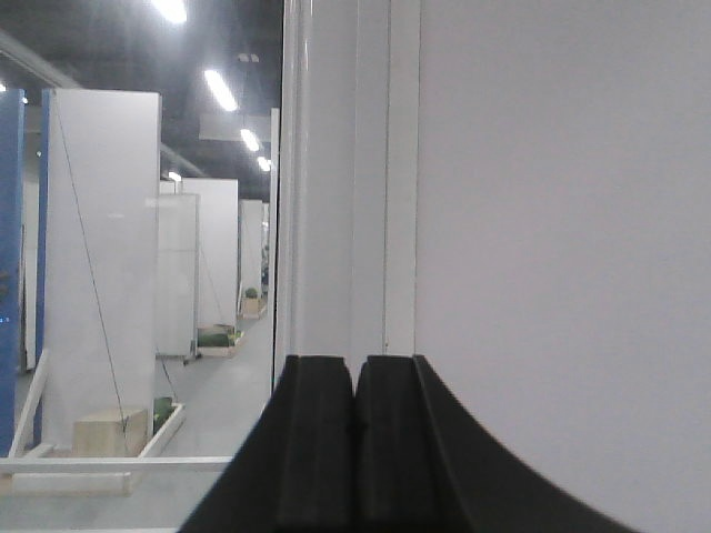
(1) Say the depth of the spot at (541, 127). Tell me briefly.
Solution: The depth is 53 centimetres.
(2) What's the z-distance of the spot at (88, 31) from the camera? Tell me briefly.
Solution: Somewhere near 52 centimetres.
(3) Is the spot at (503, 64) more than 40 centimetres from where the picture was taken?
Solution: yes
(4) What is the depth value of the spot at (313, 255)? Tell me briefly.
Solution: About 49 centimetres from the camera.
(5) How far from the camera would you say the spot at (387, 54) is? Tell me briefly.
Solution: Close to 50 centimetres.
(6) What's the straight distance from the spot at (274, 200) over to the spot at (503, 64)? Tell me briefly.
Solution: About 26 centimetres apart.
